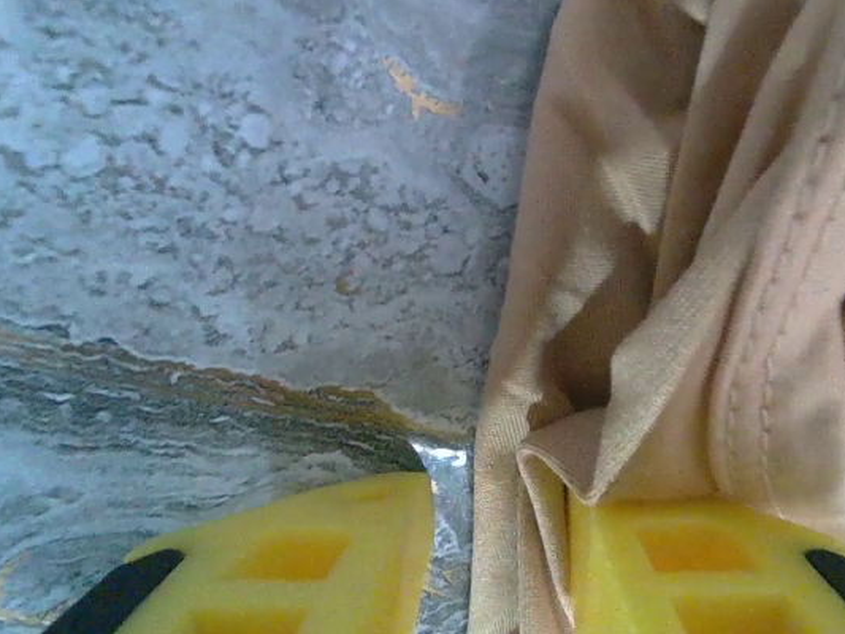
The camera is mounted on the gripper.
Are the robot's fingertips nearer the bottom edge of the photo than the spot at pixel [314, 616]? no
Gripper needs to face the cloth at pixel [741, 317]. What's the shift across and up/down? right: 2.8 centimetres and up: 3.5 centimetres
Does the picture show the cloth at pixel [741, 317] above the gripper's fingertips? yes
